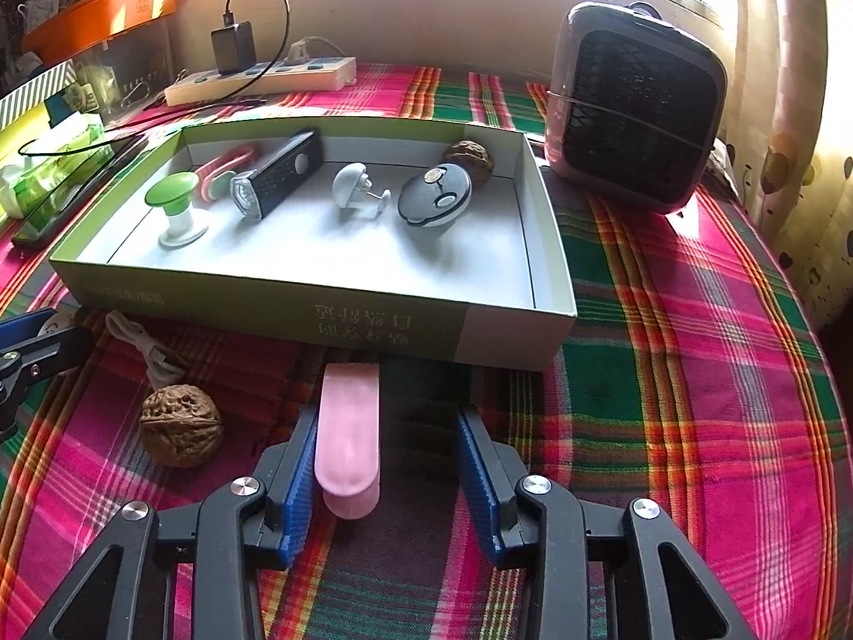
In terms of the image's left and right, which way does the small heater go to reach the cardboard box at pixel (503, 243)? left
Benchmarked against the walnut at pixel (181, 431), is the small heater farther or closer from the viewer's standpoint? farther
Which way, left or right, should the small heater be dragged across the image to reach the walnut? left
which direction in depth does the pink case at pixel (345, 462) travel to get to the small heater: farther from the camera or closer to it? farther
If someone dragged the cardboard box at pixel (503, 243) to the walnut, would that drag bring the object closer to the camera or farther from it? closer
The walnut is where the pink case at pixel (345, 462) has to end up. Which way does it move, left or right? left
